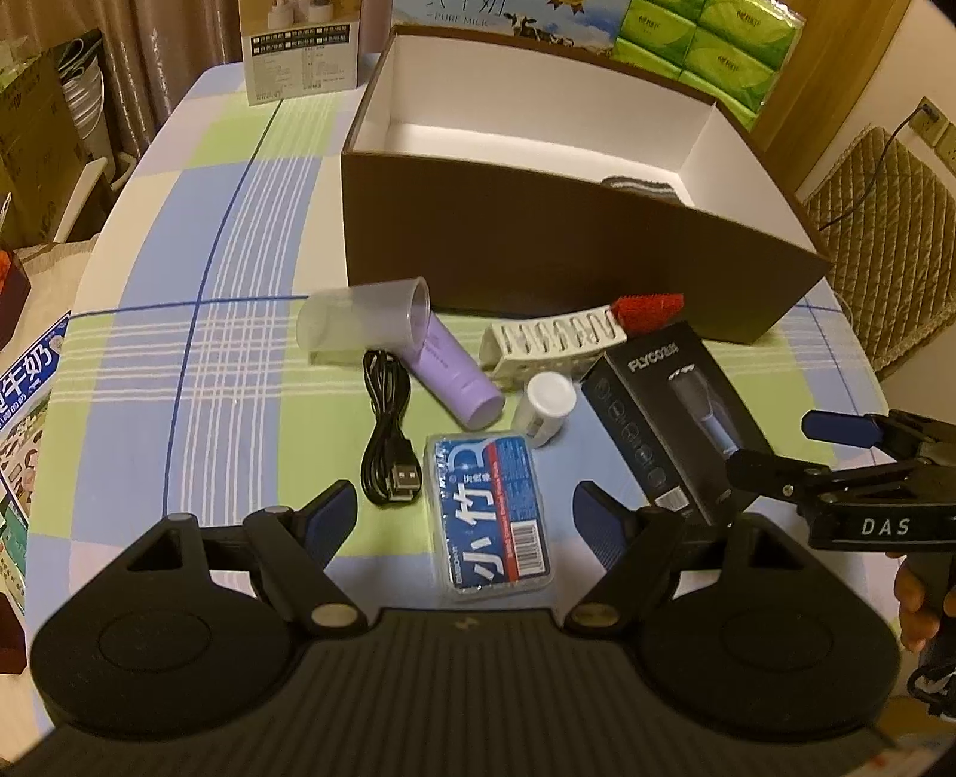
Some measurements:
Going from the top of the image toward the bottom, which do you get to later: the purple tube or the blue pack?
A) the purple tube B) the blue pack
B) the blue pack
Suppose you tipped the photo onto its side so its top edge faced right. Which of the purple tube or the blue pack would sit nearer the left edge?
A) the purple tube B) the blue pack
B) the blue pack
